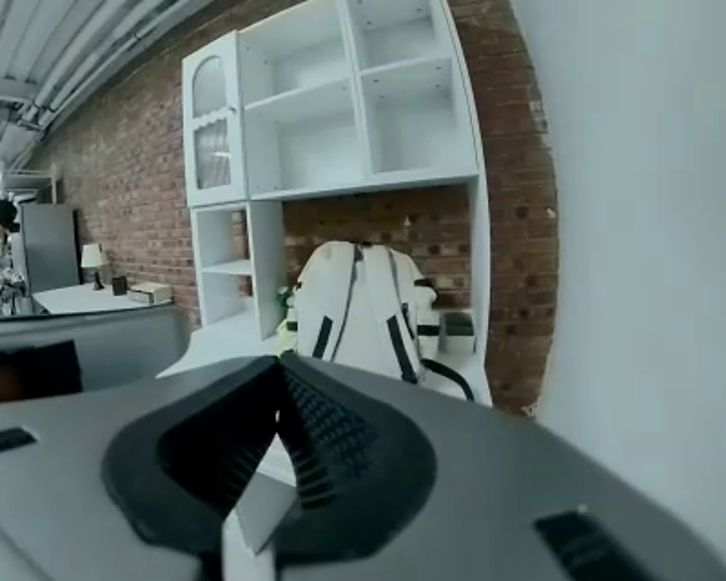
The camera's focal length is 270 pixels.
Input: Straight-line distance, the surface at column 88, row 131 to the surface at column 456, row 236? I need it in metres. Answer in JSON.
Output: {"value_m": 2.988}
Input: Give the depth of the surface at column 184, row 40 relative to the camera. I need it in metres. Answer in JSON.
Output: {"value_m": 0.967}
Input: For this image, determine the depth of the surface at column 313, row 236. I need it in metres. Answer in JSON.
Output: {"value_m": 1.121}
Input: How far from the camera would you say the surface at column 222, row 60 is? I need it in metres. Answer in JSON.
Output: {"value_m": 0.672}
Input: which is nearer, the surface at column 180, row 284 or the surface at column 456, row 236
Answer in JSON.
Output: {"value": "surface at column 456, row 236"}
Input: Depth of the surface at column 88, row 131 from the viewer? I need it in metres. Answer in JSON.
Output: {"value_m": 1.367}
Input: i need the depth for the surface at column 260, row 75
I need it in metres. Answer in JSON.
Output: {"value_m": 0.802}
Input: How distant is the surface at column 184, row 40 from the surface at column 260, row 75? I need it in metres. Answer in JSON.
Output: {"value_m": 0.923}
